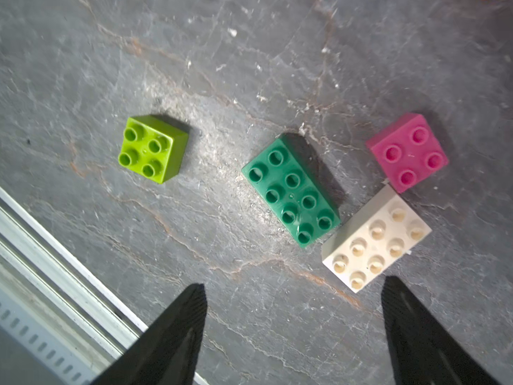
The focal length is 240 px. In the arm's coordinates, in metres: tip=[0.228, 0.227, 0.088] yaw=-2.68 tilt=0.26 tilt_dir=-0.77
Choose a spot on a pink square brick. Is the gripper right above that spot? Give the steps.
Pink square brick: at (407, 153)
Going straight down, the gripper lands at: (298, 230)
Offset right in the image ~ 0.063 m
Offset up in the image ~ 0.047 m
Image right, in the arm's axes = (cos(yaw), sin(yaw)) = (cos(-2.68), sin(-2.68)) = (-0.895, -0.445)
Image up, in the arm's axes = (-sin(yaw), cos(yaw)) = (0.445, -0.895)
Move = offset right * image right + offset up * image up = 0.063 * (-0.895, -0.445) + 0.047 * (0.445, -0.895) = (-0.035, -0.070) m
New position = tip + move = (0.228, 0.227) + (-0.035, -0.070) = (0.193, 0.157) m
Distance to move = sqrt((-0.035)**2 + (-0.070)**2) = 0.078 m
Lined up (within 0.02 m)? 0.078 >= 0.02, so no
